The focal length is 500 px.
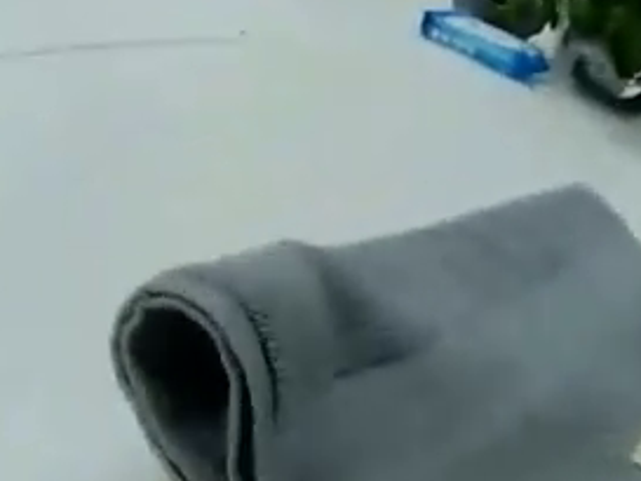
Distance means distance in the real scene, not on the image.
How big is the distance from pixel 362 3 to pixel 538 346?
26.46 inches

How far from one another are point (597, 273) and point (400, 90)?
9.63 inches

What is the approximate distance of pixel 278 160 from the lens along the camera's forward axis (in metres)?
0.289

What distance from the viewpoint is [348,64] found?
45.8 centimetres

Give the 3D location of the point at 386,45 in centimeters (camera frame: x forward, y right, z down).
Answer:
(54.8, 8.1, -22.7)

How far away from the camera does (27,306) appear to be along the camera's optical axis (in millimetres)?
172

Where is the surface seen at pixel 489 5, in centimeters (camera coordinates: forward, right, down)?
(65.8, 26.1, -35.4)

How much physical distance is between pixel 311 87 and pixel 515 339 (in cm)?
26.5

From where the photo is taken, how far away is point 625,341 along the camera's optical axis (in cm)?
22.1

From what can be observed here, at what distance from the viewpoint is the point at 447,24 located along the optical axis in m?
0.614

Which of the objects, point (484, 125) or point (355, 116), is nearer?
point (355, 116)

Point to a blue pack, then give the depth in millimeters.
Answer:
(484, 41), 591 millimeters

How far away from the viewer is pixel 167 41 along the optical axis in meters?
0.431

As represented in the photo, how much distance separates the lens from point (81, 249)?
20.2 centimetres

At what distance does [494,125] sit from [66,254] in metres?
0.367

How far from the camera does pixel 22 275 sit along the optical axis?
0.183 metres

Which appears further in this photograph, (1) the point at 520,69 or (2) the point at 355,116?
(1) the point at 520,69

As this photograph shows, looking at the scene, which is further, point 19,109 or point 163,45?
point 163,45
